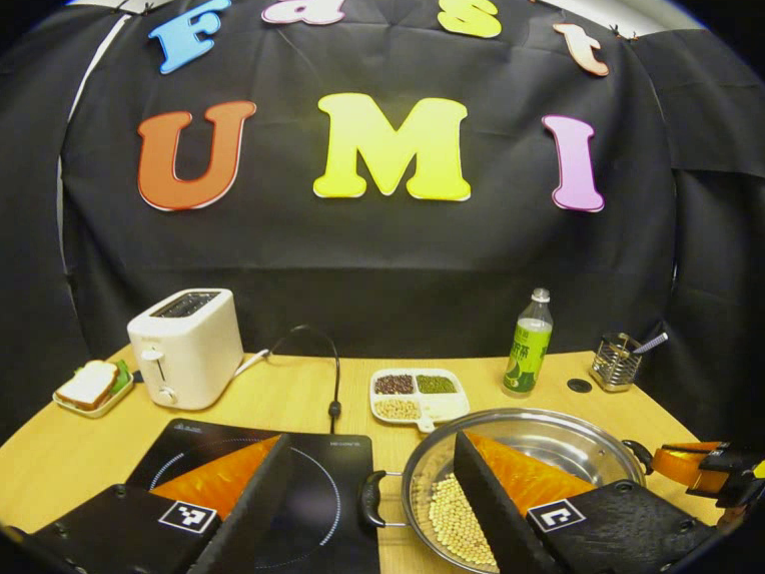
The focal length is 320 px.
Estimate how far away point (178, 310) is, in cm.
42.1
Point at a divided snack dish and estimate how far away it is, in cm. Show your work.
Pixel: (416, 394)
Opposite edges: (369, 400), (467, 400)
Apparent size = 467 − 369 = 98 px
Physical size ≈ 14.3 cm
Depth = focal length × physical size / apparent size = 320 × 14.3 / 98 = 46.7 cm
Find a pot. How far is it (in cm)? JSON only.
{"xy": [558, 439], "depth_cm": 30.4}
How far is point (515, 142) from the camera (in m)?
0.582
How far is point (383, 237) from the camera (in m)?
0.632
